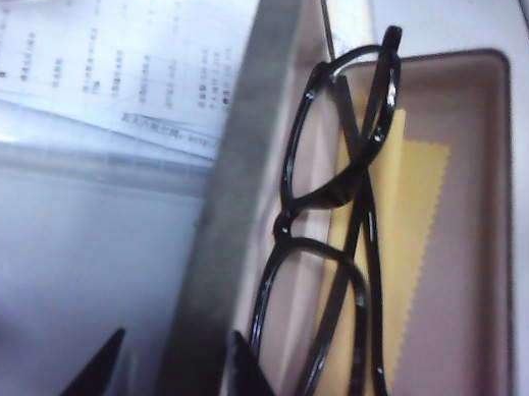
### Looking at the gripper, is the yellow cloth at pixel (x=409, y=169) off to its left or its right?
right

### Along the viewing direction, how far away is the yellow cloth at pixel (x=409, y=169)?
0.179 m

